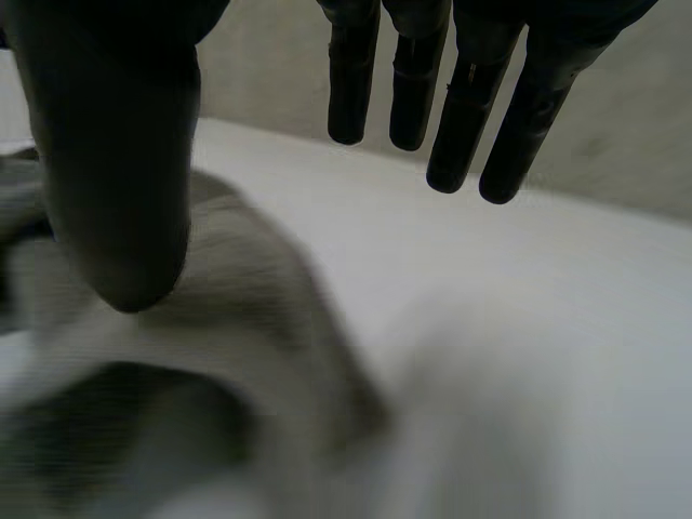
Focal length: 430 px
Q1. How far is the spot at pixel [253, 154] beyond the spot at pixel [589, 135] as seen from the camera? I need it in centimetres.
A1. Around 13.3 centimetres

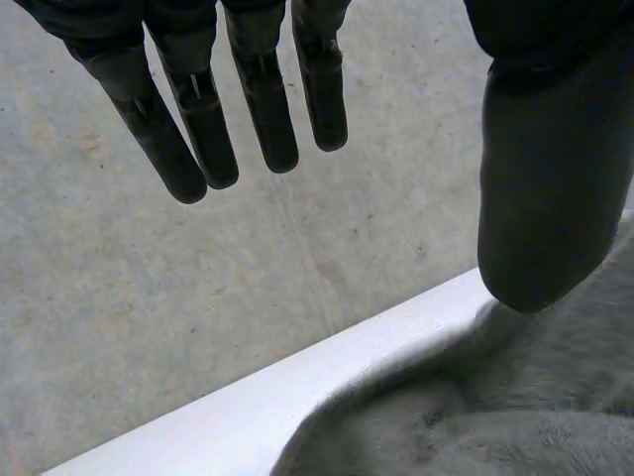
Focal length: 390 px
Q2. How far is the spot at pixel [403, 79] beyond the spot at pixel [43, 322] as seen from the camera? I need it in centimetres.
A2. Around 20.2 centimetres

